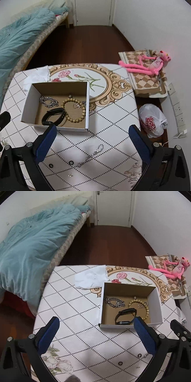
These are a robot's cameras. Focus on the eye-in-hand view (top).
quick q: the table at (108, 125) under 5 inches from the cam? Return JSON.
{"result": false}
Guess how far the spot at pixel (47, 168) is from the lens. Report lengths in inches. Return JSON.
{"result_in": 7}
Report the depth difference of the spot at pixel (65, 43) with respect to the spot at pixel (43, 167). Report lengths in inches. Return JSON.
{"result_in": 42}
